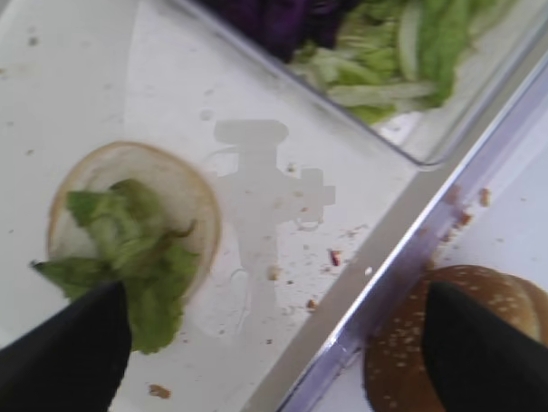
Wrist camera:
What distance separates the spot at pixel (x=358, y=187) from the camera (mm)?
The camera is 255 mm from the spot at pixel (x=358, y=187).
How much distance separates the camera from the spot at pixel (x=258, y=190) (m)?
Looks like 0.252 m.
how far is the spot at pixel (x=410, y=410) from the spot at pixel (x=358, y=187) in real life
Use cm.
Somewhere around 11.6 cm.
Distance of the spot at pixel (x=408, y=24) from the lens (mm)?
It's 225 mm away.
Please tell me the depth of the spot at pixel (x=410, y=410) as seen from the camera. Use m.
0.194 m.
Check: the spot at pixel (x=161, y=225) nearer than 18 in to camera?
Yes
